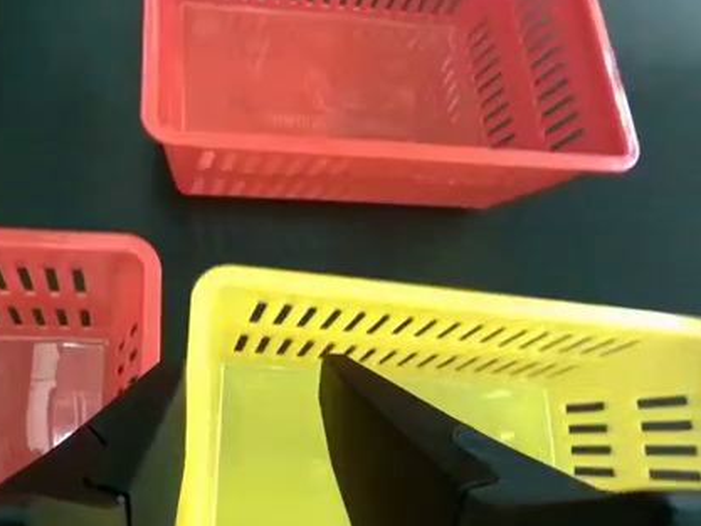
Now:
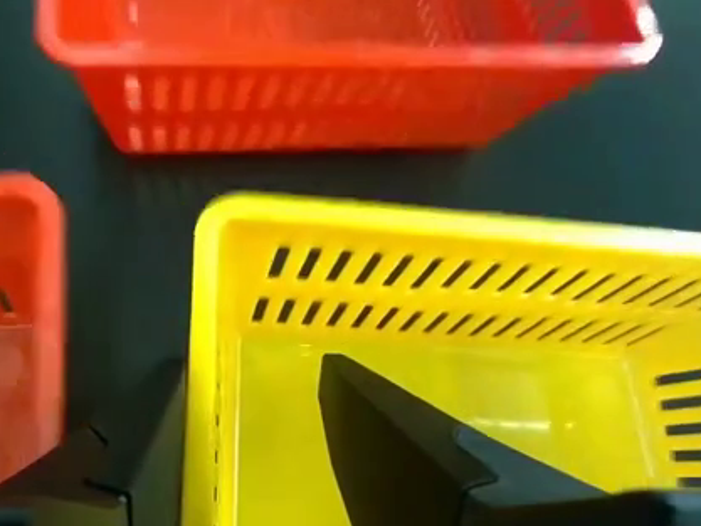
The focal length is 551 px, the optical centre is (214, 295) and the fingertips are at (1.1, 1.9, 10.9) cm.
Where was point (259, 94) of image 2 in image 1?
[308, 168]
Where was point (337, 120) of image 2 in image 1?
[365, 185]
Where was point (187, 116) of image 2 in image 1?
[246, 175]
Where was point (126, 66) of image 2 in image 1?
[207, 147]
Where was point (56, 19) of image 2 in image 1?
[155, 109]
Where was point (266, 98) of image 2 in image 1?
[312, 170]
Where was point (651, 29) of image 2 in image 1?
[632, 148]
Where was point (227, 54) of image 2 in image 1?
[288, 144]
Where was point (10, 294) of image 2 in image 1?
[94, 315]
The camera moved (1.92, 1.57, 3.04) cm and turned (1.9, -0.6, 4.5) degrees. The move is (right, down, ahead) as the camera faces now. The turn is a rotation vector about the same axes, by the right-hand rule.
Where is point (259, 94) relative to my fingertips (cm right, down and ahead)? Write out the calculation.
Match in image 1: (308, 168)
Lens distortion: small
Corrected for the turn = (308, 168) rotated by (-1.9, 0.6, -4.5) degrees = (304, 180)
Shift in y = 180 - 94 = 86 px
Pixels from centre = 180 - 295 = -115 px
Depth = (focal length * move down - pixels from centre * move ahead) / shift = (551 * 1.57 - (-115) * 3.04) / 86 = (865.07 - (-349.6)) / 86 = 1214.67 / 86 = 14.1 cm
Right of the camera = (x - centre x) * depth / focal length = (259 - 214) * 14.1 / 551 = 1.2 cm
Down from the camera = (y - centre y) * depth / focal length = (94 - 295) * 14.1 / 551 = -5.1 cm
From the fingertips = (right, down, depth) - fingertips = (1.2, -5.1, 14.1) - (1.1, 1.9, 10.9) = (0.1, -7.0, 3.2) cm
Would the fingertips close on that exact spot? no
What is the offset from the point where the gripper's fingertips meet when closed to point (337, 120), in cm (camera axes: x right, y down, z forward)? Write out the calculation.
Match in image 1: (365, 185)
Lens distortion: small
Corrected for the turn = (365, 185) rotated by (-1.9, 0.6, -4.5) degrees = (362, 192)
Shift in y = 192 - 120 = 72 px
Pixels from centre = 192 - 295 = -103 px
Depth = (focal length * move down - pixels from centre * move ahead) / shift = (551 * 1.57 - (-103) * 3.04) / 72 = (865.07 - (-313.12)) / 72 = 1178.19 / 72 = 16.4 cm
Right of the camera = (x - centre x) * depth / focal length = (337 - 214) * 16.4 / 551 = 3.7 cm
Down from the camera = (y - centre y) * depth / focal length = (120 - 295) * 16.4 / 551 = -5.2 cm
From the fingertips = (right, down, depth) - fingertips = (3.7, -5.2, 16.4) - (1.1, 1.9, 10.9) = (2.6, -7.1, 5.5) cm
Would the fingertips close on that exact spot? no
